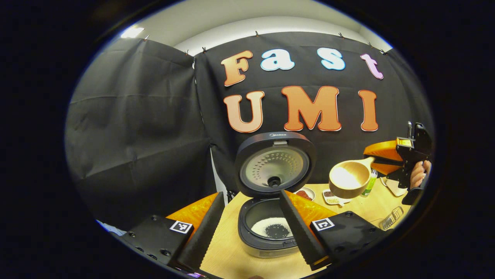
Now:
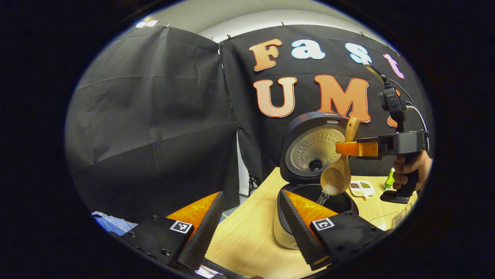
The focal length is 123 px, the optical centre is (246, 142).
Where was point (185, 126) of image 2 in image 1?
[158, 144]
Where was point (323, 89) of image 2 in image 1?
[290, 101]
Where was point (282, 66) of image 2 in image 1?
[251, 80]
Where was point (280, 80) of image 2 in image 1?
[248, 95]
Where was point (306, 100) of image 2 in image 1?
[273, 113]
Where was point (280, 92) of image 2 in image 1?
[249, 107]
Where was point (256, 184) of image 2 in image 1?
[233, 197]
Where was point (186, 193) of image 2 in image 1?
[165, 208]
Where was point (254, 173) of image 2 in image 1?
[231, 185]
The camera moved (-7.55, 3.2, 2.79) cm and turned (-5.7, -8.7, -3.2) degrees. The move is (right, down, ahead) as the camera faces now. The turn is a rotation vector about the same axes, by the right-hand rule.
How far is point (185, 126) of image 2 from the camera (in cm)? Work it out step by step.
Same point in image 1: (158, 144)
Lens distortion: too large to triangulate
Depth by eye ≈ 64.4 cm
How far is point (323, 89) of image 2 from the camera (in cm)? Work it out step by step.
Same point in image 1: (290, 101)
Lens distortion: too large to triangulate
Depth by eye ≈ 55.9 cm
